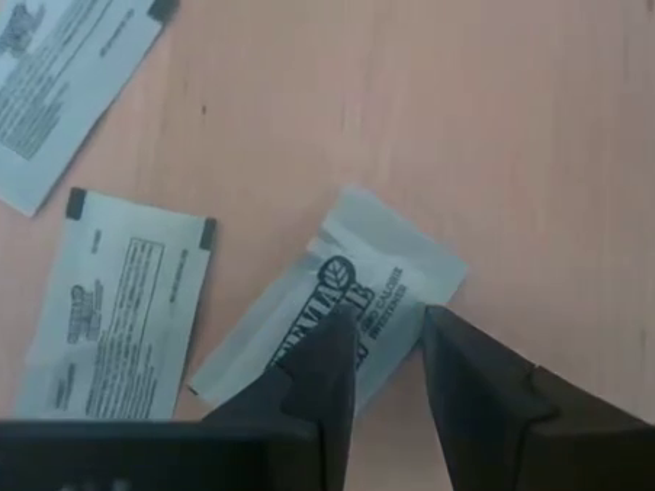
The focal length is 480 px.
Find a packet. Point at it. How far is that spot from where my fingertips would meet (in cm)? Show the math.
Where the fingertips would meet: pixel (385, 342), depth ≈ 10.9 cm
Packet: pixel (106, 355), depth ≈ 10.6 cm
Forward = object depth - fingertip depth = 10.6 - 10.9 = -0.3 cm
Right of the fingertips ≈ -6.3 cm
Down from the fingertips ≈ 0.3 cm
Total distance = √(forward² + right² + down²) = √((-0.3)² + (-6.3)² + 0.3²) = 6.3 cm
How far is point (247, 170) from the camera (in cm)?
10.8
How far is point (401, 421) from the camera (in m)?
0.107
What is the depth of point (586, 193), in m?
0.109
